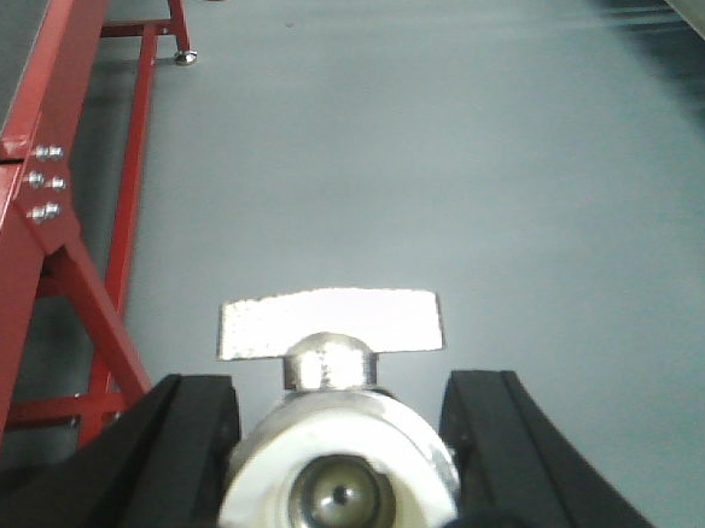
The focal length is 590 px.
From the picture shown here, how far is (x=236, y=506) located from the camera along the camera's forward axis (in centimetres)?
11.0

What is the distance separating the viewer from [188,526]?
0.091 meters

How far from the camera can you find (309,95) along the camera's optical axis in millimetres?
1847

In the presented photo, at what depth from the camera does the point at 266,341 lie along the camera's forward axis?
0.868 ft

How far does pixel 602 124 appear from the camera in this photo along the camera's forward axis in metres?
1.844

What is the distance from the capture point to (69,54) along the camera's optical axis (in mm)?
773

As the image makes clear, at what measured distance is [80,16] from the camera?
2.731ft

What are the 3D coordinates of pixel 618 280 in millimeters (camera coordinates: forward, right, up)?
(1505, 654, -39)

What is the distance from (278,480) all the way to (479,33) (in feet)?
7.261

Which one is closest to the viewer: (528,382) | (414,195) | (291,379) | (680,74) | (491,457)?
(491,457)

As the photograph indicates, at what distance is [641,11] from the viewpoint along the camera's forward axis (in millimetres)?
2240

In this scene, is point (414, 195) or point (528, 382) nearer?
point (528, 382)

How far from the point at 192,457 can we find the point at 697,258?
1705 mm

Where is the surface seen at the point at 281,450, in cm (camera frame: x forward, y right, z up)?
(11.4, -1.3, -3.5)

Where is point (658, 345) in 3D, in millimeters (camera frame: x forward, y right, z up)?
(1404, 696, -185)

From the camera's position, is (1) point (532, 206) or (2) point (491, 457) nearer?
(2) point (491, 457)

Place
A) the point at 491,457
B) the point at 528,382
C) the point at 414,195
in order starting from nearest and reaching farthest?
the point at 491,457
the point at 528,382
the point at 414,195

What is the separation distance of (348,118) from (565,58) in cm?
81.6

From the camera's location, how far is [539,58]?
2031 millimetres

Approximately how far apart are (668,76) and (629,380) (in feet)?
3.880

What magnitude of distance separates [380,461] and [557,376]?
132.1cm

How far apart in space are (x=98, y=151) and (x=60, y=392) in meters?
0.723

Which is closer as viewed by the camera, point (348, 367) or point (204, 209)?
point (348, 367)
